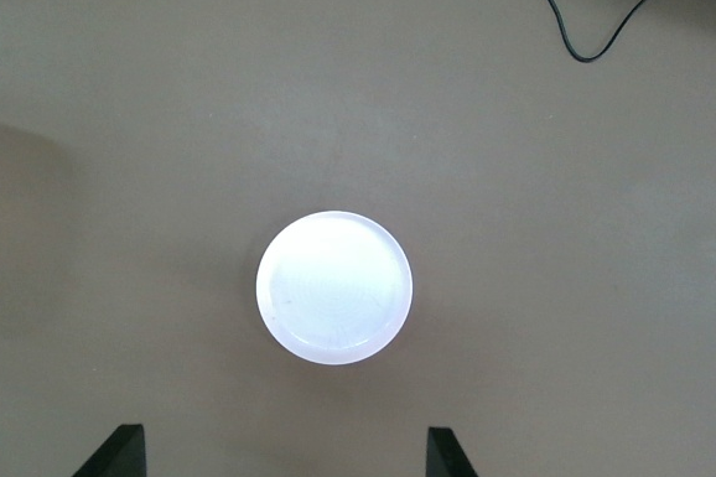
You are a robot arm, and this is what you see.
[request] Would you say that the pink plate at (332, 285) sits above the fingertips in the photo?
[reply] Yes.
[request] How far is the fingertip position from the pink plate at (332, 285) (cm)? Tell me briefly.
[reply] About 42.5 centimetres from the pink plate at (332, 285).
